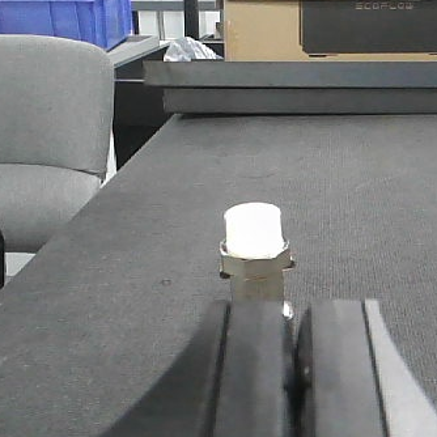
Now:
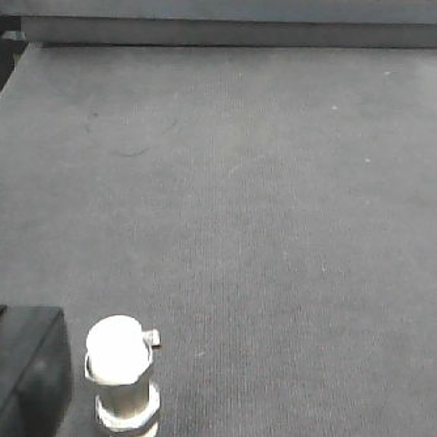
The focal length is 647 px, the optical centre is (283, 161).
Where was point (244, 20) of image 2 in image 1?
[366, 86]
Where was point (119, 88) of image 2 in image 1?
[247, 139]
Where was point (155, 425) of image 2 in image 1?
hidden
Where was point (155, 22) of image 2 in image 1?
[281, 91]
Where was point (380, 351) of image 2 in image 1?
out of view
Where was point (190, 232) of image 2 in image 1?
[318, 225]
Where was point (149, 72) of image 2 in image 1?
[275, 129]
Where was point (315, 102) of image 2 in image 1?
out of view
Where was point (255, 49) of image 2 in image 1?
[377, 115]
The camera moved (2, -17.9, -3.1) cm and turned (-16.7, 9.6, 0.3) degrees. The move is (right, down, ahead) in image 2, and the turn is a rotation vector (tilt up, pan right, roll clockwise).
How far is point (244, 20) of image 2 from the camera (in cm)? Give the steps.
In image 1: (366, 86)
Lens distortion: small
With the camera's turn undone = (366, 86) rotated by (16.7, -9.6, -0.3) degrees = (258, -117)
Parallax in y = -117 - 20 = -137 px
Pixels from centre = -117 - 161 = -278 px
Depth = (focal length × move down - pixels from centre × move ahead) / parallax = (647 × (-17.9) - (-278) × (-3.1)) / (-137) = (-11581.3 - 861.8) / (-137) = -12443.1 / (-137) = 90.8 cm
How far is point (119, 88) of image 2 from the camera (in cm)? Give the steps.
In image 1: (247, 139)
Lens distortion: small
With the camera's turn undone = (247, 139) rotated by (16.7, -9.6, -0.3) degrees = (130, -60)
Parallax in y = -60 - 88 = -148 px
Pixels from centre = -60 - 161 = -221 px
Depth = (focal length × move down - pixels from centre × move ahead) / parallax = (647 × (-17.9) - (-221) × (-3.1)) / (-148) = (-11581.3 - 685.1) / (-148) = -12266.4 / (-148) = 82.9 cm
